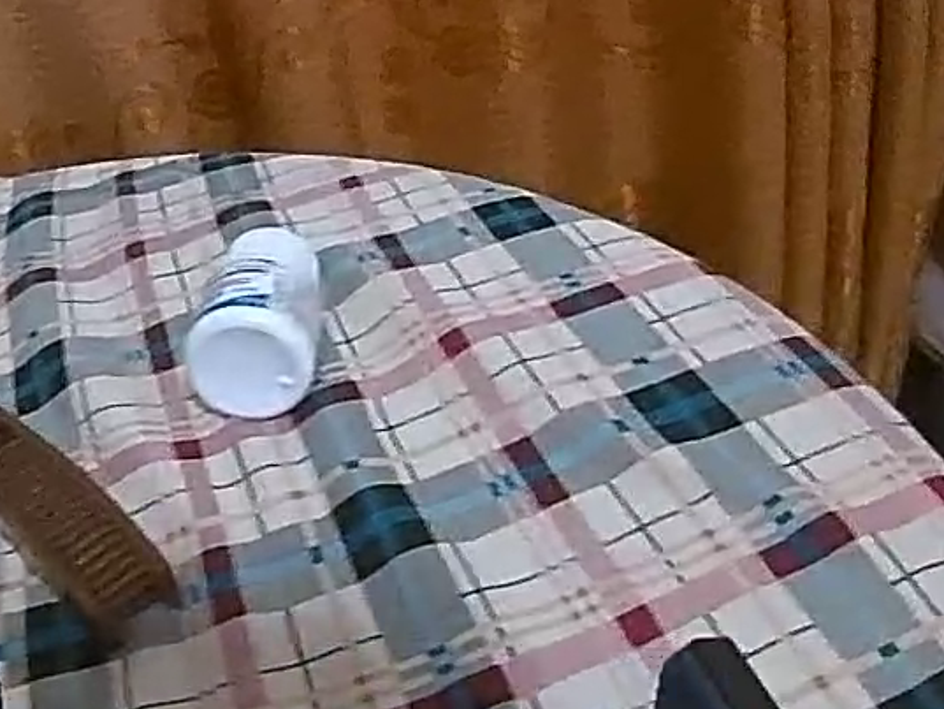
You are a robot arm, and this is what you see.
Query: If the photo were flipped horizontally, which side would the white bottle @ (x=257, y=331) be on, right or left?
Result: Right
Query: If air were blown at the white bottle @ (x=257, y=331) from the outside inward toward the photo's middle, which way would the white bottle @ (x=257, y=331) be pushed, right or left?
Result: Right
